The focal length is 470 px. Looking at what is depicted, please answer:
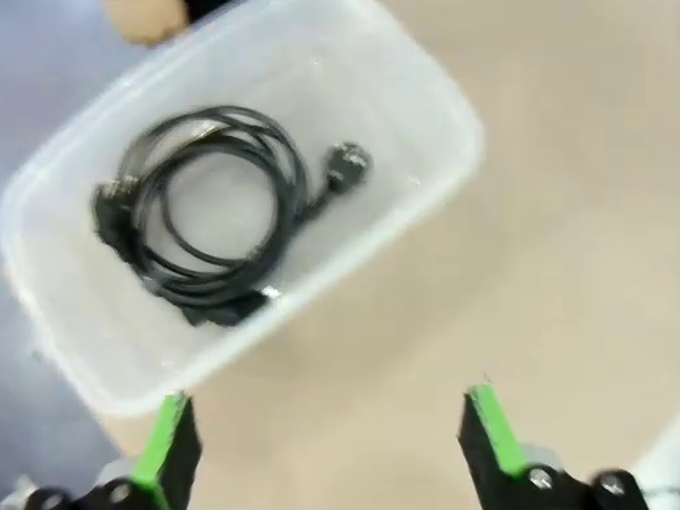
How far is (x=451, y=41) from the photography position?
446 mm

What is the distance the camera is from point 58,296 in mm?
316

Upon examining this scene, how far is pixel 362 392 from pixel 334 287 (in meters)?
0.095

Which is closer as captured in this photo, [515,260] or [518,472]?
[518,472]

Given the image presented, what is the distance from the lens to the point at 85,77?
139.0cm

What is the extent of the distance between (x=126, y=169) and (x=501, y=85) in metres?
0.365

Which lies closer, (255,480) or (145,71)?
(145,71)

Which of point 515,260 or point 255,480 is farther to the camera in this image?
point 515,260

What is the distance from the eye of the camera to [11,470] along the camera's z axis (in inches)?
47.10

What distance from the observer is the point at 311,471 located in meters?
0.387

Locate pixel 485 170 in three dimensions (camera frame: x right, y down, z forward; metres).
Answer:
(0.137, -0.080, 0.428)

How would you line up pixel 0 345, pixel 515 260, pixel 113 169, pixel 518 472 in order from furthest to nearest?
pixel 0 345
pixel 515 260
pixel 113 169
pixel 518 472

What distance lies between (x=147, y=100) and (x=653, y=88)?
535mm

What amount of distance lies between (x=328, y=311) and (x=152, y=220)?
17.8 cm

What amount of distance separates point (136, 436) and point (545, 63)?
21.81 inches

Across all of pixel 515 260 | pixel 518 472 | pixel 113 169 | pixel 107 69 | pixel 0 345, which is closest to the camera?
pixel 518 472

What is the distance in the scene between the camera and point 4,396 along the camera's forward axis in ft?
4.056

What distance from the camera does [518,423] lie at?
39.8 cm

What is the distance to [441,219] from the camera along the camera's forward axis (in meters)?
0.420

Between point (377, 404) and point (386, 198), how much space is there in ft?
0.593

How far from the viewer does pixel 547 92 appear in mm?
442

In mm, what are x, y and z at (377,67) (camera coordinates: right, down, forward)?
(30, -152, 363)

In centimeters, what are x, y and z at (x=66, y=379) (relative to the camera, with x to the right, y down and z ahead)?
(-84.5, 37.5, 125.7)
